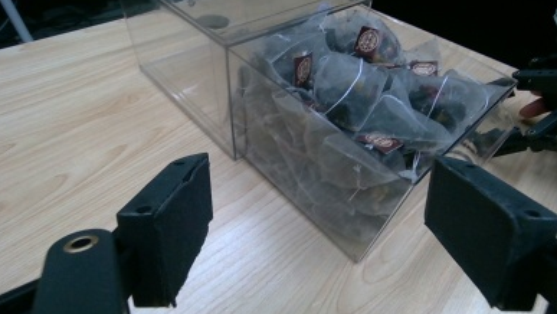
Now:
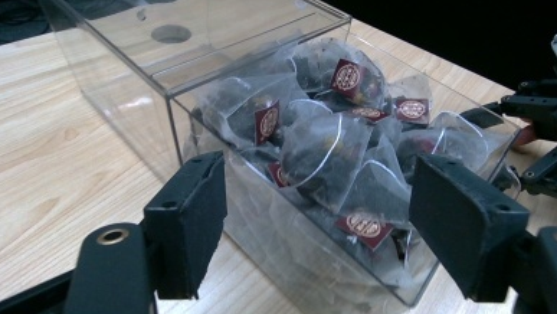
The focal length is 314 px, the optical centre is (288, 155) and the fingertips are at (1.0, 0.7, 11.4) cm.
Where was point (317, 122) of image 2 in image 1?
[342, 67]
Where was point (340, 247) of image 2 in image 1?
[360, 147]
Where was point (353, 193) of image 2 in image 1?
[371, 120]
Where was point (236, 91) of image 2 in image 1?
[278, 45]
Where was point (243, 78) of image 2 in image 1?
[284, 35]
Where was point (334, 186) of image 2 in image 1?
[356, 113]
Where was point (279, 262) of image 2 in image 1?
[309, 188]
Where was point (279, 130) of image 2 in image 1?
[312, 77]
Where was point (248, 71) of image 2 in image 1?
[287, 32]
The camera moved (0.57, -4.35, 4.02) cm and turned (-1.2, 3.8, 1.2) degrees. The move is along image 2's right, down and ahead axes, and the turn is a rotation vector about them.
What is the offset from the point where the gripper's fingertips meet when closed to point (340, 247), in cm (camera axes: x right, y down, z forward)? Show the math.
Same point in image 1: (360, 147)
Lens distortion: small
Without the rotation = (360, 147) rotated by (1.2, -3.8, -1.2) degrees = (338, 139)
Parallax in y = 139 - 247 = -108 px
Pixels from centre = 139 - 155 = -16 px
Depth = (focal length * move down - pixels from centre * move ahead) / parallax = (314 * (-4.35) - (-16) * 4.02) / (-108) = (-1365.9 - (-64.32)) / (-108) = -1301.58 / (-108) = 12.1 cm
Right of the camera = (x - centre x) * depth / focal length = (340 - 288) * 12.1 / 314 = 2.0 cm
Down from the camera = (y - centre y) * depth / focal length = (247 - 155) * 12.1 / 314 = 3.5 cm
Offset = (right, down, depth) - fingertips = (2.0, 3.5, 12.1) - (1.0, 0.7, 11.4) = (1.0, 2.8, 0.7) cm
Would the fingertips close on that exact spot? no
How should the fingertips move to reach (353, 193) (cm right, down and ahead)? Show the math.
Same point in image 1: (371, 120)
Lens distortion: small
Without the rotation = (371, 120) rotated by (1.2, -3.8, -1.2) degrees = (348, 112)
Parallax in y = 112 - 193 = -81 px
Pixels from centre = 112 - 155 = -43 px
Depth = (focal length * move down - pixels from centre * move ahead) / parallax = (314 * (-4.35) - (-43) * 4.02) / (-81) = (-1365.9 - (-172.86)) / (-81) = -1193.04 / (-81) = 14.7 cm
Right of the camera = (x - centre x) * depth / focal length = (353 - 288) * 14.7 / 314 = 3.0 cm
Down from the camera = (y - centre y) * depth / focal length = (193 - 155) * 14.7 / 314 = 1.8 cm
Offset = (right, down, depth) - fingertips = (3.0, 1.8, 14.7) - (1.0, 0.7, 11.4) = (2.0, 1.1, 3.3) cm
Would the fingertips close on that exact spot? no
